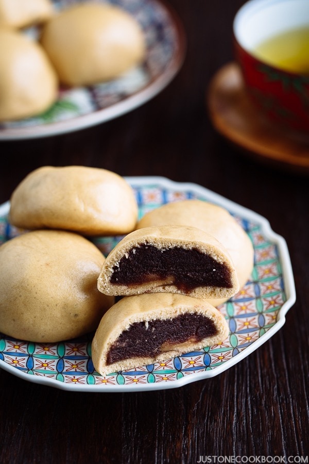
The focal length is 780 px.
Prompt: how far is it the whole manju bun at pixel 74,201 to the halved manju bun at pixel 169,264
A: 5 centimeters
B: 12 centimeters
C: 25 centimeters
Response: A

Prompt: For this image, determine the depth of the whole manju bun at pixel 74,201.
A: 75 centimeters
B: 35 centimeters
C: 51 centimeters
Response: B

Prompt: What is the maximum extent of the whole manju bun at pixel 74,201?
A: 6 centimeters
B: 20 centimeters
C: 11 centimeters
Response: A

